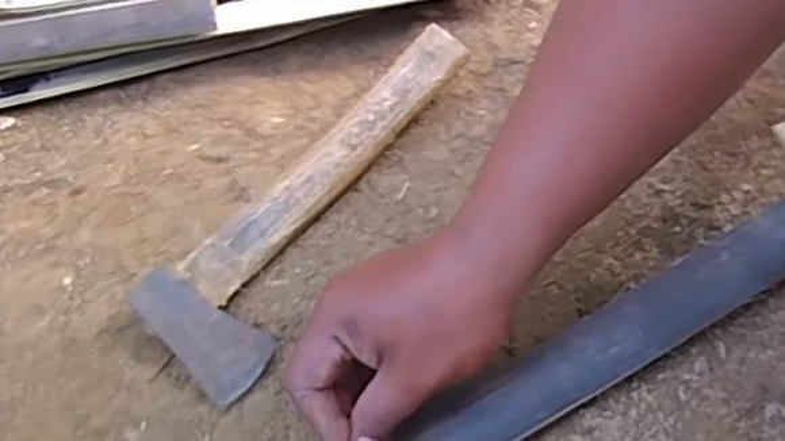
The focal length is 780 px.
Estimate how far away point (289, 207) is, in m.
0.479
